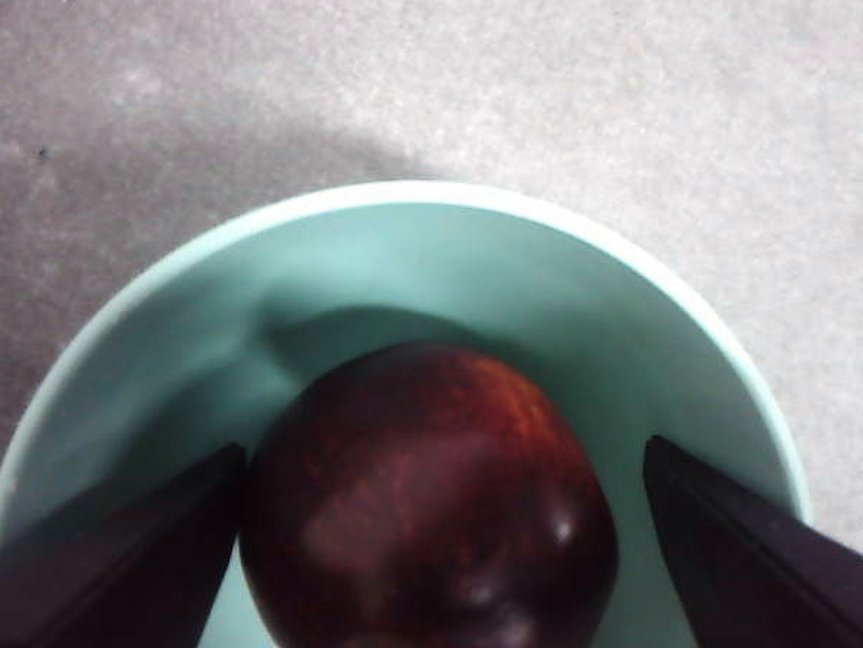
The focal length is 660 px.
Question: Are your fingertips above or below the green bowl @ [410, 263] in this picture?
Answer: below

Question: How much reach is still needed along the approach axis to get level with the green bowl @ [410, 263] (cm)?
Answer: 1.3 cm

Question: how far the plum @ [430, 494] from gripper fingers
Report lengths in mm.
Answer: 29 mm

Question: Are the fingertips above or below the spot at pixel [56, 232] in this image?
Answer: below

